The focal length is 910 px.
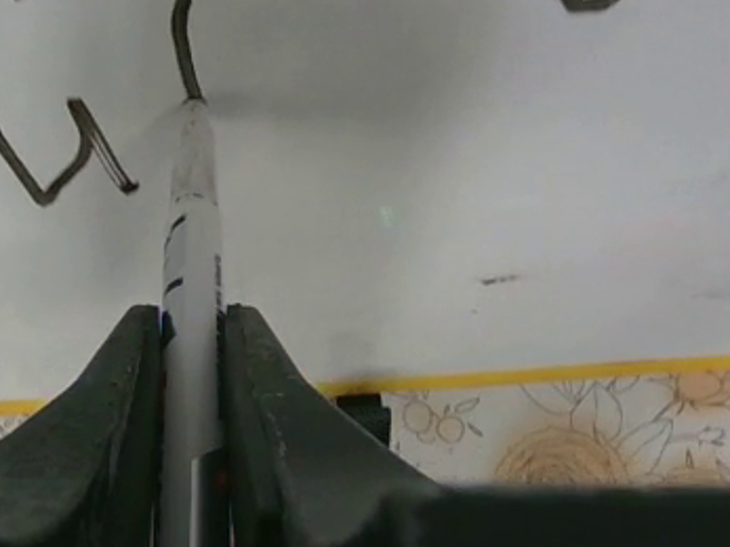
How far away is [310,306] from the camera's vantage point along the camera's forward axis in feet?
0.751

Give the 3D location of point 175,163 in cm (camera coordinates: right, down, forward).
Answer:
(-3.6, -2.1, 16.8)

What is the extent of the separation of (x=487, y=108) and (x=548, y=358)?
96mm

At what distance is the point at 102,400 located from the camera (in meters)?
0.099

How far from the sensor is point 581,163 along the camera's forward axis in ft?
0.659

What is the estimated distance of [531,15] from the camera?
0.170 m

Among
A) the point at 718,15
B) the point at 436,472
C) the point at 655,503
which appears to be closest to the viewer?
the point at 655,503

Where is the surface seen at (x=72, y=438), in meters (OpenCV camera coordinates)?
(-0.029, 0.016, 0.087)

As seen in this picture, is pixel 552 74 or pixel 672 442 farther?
pixel 672 442

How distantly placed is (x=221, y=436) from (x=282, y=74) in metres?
0.082

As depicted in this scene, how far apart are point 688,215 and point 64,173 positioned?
13.8cm

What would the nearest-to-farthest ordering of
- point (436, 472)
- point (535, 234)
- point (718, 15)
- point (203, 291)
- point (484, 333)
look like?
point (203, 291) → point (718, 15) → point (535, 234) → point (484, 333) → point (436, 472)

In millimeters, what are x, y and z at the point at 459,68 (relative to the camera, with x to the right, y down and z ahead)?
(17, -39, 177)

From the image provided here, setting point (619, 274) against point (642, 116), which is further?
point (619, 274)

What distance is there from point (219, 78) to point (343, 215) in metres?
0.047

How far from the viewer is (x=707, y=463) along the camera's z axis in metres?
0.302

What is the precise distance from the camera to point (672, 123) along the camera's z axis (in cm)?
19.5

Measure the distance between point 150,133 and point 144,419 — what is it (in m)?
0.094

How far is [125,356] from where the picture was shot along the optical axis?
11.4 centimetres

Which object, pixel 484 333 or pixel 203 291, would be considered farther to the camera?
pixel 484 333

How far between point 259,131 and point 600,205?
0.259 feet

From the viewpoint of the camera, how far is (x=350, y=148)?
190mm

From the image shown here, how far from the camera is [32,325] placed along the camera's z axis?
0.730 ft
